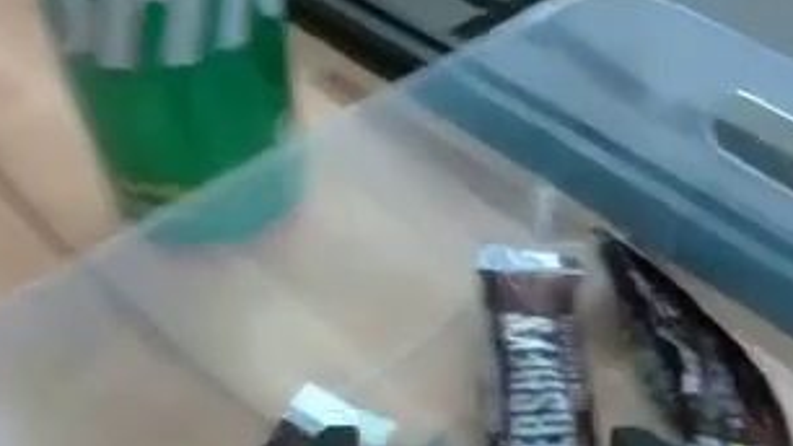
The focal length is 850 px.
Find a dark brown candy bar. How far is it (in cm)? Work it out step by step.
Pixel: (706, 385)
Edge pixels: (646, 382), (718, 327)
Span in the image = sqrt((718 - 646)^2 + (382 - 327)^2) = 91 px
Real span: about 2.4 cm
Distance from the camera = focal length * real span / span in the image = 850 * 2.4 / 91 = 22.4 cm
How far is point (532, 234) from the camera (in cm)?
27.9
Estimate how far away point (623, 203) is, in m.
0.263
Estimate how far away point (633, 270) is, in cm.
23.7
